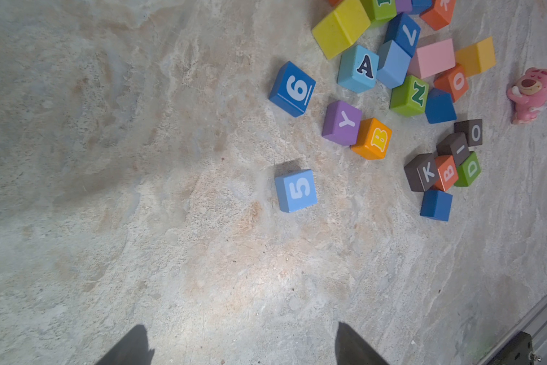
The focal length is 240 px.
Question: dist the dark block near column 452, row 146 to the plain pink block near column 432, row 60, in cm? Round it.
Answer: approximately 9 cm

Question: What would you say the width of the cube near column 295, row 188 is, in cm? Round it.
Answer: approximately 3 cm

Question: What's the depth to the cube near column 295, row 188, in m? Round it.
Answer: approximately 0.20 m

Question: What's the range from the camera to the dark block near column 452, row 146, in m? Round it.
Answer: approximately 0.28 m

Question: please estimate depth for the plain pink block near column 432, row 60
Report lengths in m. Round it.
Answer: approximately 0.25 m

